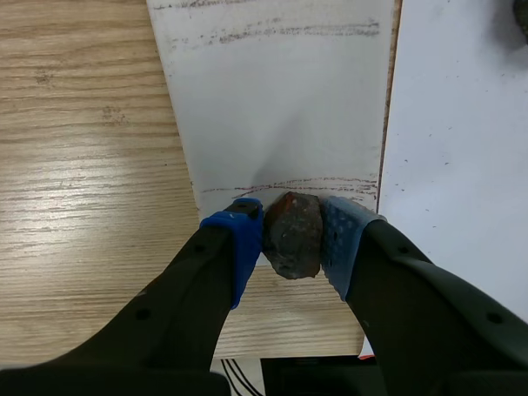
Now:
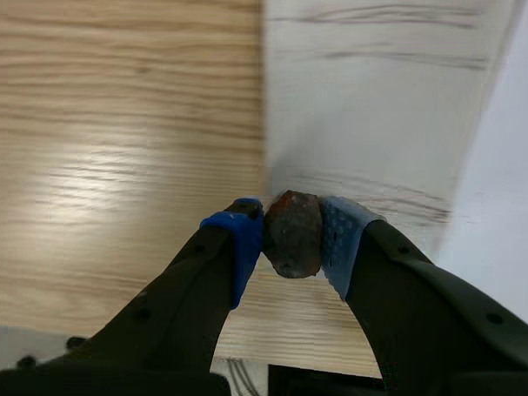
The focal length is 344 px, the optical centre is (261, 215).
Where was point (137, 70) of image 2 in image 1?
[37, 79]
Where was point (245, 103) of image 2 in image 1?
[155, 100]
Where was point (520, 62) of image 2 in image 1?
[416, 24]
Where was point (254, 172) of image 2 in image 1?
[180, 170]
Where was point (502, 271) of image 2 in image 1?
[444, 236]
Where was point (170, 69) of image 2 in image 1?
[71, 74]
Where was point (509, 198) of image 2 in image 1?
[436, 162]
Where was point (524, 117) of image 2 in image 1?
[432, 79]
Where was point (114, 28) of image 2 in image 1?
[1, 37]
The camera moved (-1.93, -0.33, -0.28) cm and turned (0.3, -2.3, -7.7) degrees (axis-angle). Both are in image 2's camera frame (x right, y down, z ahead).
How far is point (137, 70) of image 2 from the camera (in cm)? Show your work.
In image 1: (37, 79)
Lens distortion: small
Corrected for the turn = (37, 79) rotated by (-0.3, 2.3, 7.7) degrees = (76, 57)
Shift in x = 76 - 137 = -61 px
Pixels from centre = 76 - 261 = -185 px
Depth = (focal length * move right - pixels from centre * move ahead) / shift = (344 * (-1.93) - (-185) * (-0.28)) / (-61) = (-663.92 - 51.8) / (-61) = -715.72 / (-61) = 11.7 cm
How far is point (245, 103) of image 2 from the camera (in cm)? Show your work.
In image 1: (155, 100)
Lens distortion: small
Corrected for the turn = (155, 100) rotated by (-0.3, 2.3, 7.7) degrees = (186, 91)
Shift in x = 186 - 245 = -59 px
Pixels from centre = 186 - 261 = -75 px
Depth = (focal length * move right - pixels from centre * move ahead) / shift = (344 * (-1.93) - (-75) * (-0.28)) / (-59) = (-663.92 - 21) / (-59) = -684.92 / (-59) = 11.6 cm
